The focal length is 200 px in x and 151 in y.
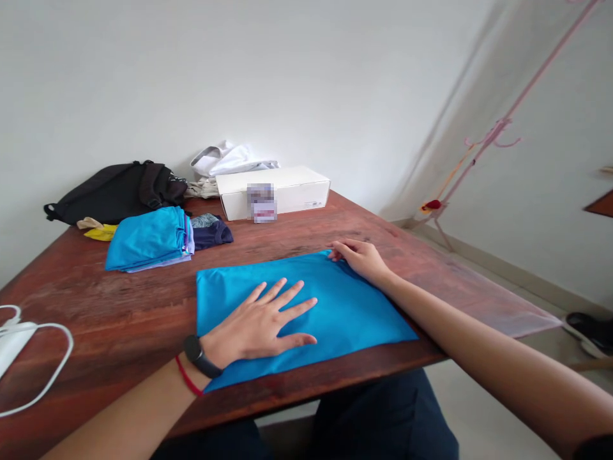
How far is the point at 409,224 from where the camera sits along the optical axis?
5.855 ft

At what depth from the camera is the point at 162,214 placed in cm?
48.3

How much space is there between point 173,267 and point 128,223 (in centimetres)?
21.3

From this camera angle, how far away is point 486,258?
5.083 feet

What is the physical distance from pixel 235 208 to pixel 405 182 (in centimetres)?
130.3

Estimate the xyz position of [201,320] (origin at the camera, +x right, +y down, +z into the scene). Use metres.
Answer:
(-0.178, 0.207, 0.309)

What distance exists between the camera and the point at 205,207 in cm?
69.1

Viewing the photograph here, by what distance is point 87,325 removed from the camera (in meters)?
0.276

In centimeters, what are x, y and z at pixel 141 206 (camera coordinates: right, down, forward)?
(-56.2, -10.5, 56.5)

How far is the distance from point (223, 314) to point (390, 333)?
0.265 meters

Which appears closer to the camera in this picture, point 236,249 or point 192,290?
point 192,290

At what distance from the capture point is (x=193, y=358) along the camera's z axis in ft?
0.708

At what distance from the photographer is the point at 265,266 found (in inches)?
17.03

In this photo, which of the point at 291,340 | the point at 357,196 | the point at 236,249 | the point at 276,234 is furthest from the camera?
the point at 357,196

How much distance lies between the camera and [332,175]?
1.279 meters

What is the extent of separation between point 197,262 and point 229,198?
0.252 m

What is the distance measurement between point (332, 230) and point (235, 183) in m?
0.338

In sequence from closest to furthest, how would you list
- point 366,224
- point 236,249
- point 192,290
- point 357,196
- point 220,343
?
point 220,343
point 192,290
point 236,249
point 366,224
point 357,196

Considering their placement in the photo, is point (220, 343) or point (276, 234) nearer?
point (220, 343)

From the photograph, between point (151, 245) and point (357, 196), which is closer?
point (151, 245)

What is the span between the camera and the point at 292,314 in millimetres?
327

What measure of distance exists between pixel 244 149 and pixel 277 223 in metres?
0.543

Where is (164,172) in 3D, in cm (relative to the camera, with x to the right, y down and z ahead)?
(-55.9, -30.5, 66.9)
